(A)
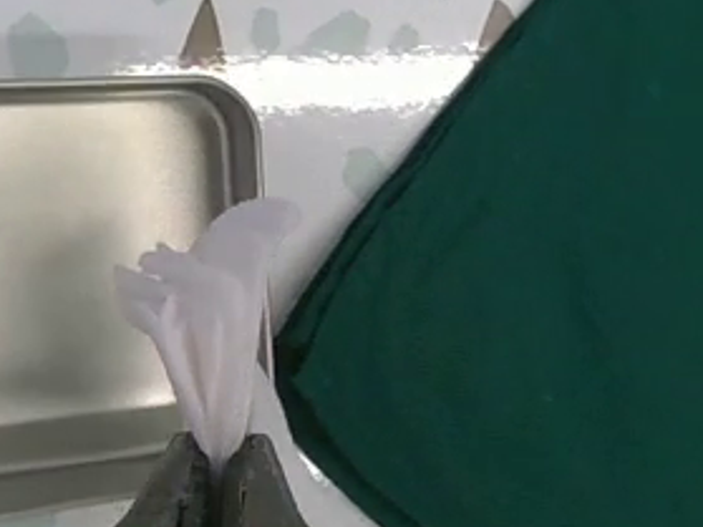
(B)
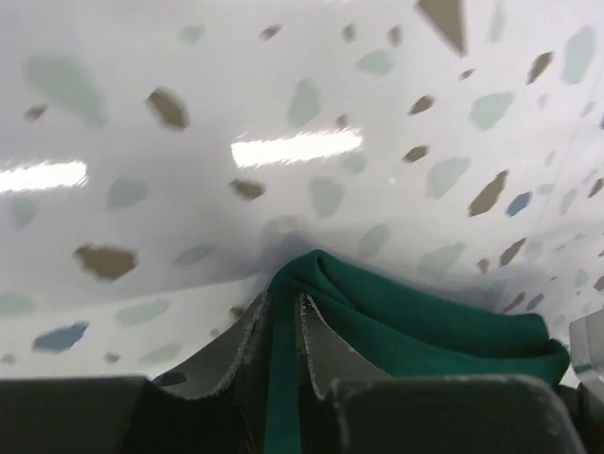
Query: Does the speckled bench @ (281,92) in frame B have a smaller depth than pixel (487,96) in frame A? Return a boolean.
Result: true
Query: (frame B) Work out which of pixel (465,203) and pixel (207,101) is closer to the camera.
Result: pixel (207,101)
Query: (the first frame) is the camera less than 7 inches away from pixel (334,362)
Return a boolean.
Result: false
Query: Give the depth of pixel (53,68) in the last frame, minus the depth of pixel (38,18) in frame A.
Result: -4.4 inches
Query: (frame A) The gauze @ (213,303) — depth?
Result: 5.5 inches
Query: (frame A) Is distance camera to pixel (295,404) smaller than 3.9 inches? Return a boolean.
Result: false
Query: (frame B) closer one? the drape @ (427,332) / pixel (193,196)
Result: pixel (193,196)
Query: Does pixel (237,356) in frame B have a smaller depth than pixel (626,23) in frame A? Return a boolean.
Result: true
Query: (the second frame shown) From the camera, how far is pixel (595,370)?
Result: 6.6 inches
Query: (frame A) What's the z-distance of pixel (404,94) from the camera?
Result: 9.6 inches
